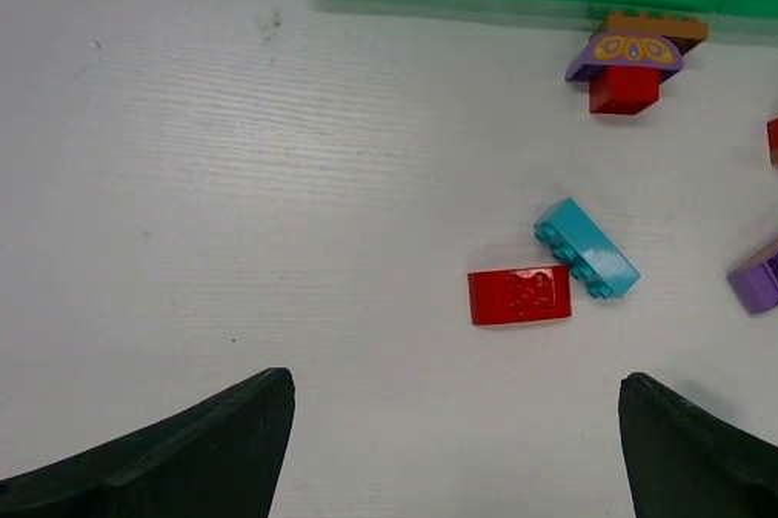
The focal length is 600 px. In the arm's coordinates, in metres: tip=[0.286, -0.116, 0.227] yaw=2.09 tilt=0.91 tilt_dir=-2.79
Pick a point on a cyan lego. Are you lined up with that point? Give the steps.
Cyan lego: at (580, 245)
Where the gripper would land, going straight down: (390, 345)
Gap right in the picture ≈ 0.105 m
Gap up in the picture ≈ 0.057 m
Picture right, in the arm's axes = (cos(yaw), sin(yaw)) = (cos(2.09), sin(2.09)) = (-0.496, 0.868)
Picture up, in the arm's axes = (-sin(yaw), cos(yaw)) = (-0.868, -0.496)
Move = gap right · picture right + gap up · picture up = 0.105 · (-0.496, 0.868) + 0.057 · (-0.868, -0.496) = (-0.102, 0.063) m
Goal = tip + move = (0.286, -0.116) + (-0.102, 0.063) = (0.184, -0.053) m
Length of the move = √((-0.102)² + 0.063²) = 0.120 m
Lined up (within 0.02 m)? 0.120 ≥ 0.02, so no
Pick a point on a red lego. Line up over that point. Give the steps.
Red lego: at (532, 294)
Where the gripper would land, going straight down: (390, 345)
Gap right in the picture ≈ 0.081 m
Gap up in the picture ≈ 0.030 m
Picture right, in the arm's axes = (cos(yaw), sin(yaw)) = (cos(2.09), sin(2.09)) = (-0.496, 0.868)
Picture up, in the arm's axes = (-sin(yaw), cos(yaw)) = (-0.868, -0.496)
Move = gap right · picture right + gap up · picture up = 0.081 · (-0.496, 0.868) + 0.030 · (-0.868, -0.496) = (-0.066, 0.055) m
Goal = tip + move = (0.286, -0.116) + (-0.066, 0.055) = (0.220, -0.061) m
Length of the move = √((-0.066)² + 0.055²) = 0.086 m
Already lined up (within 0.02 m)? 0.086 ≥ 0.02, so no
